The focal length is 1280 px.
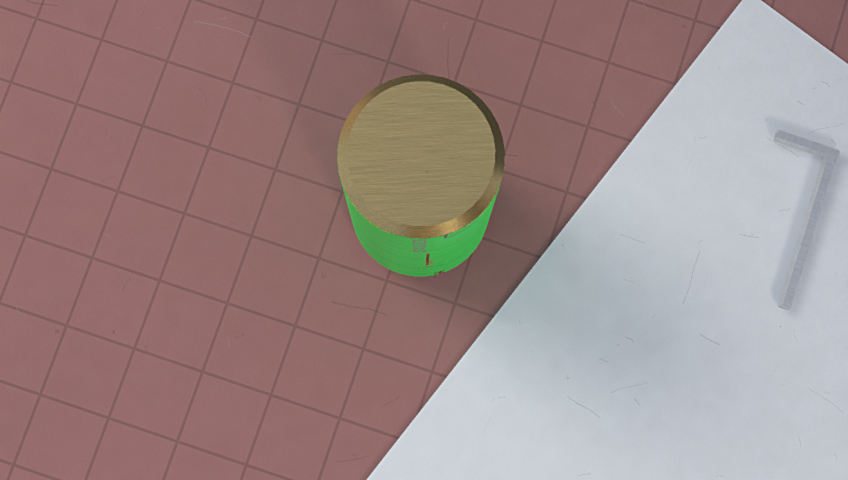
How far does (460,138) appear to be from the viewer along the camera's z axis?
0.502m

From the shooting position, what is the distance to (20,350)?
60.9 cm

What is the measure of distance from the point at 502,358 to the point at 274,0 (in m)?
0.210

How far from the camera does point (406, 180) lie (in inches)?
19.66

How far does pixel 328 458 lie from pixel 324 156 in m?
0.145

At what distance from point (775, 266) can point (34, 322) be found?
355 millimetres

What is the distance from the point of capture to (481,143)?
1.646ft

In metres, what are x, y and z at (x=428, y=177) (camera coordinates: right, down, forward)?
(0.002, -0.024, 0.500)

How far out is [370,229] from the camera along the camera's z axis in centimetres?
52.2

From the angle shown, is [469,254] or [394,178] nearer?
[394,178]

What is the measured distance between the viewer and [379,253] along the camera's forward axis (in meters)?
0.576

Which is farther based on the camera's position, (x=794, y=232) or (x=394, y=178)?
(x=794, y=232)

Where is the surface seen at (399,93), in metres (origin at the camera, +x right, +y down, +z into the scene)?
(-0.010, -0.058, 0.505)

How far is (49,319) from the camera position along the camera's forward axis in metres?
0.612

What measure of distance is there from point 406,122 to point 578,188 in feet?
0.484

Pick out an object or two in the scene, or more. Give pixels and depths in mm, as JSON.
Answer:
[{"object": "can", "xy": [420, 172], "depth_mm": 500}]

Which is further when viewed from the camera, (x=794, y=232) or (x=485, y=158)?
(x=794, y=232)

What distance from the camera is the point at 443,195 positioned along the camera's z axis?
0.498m
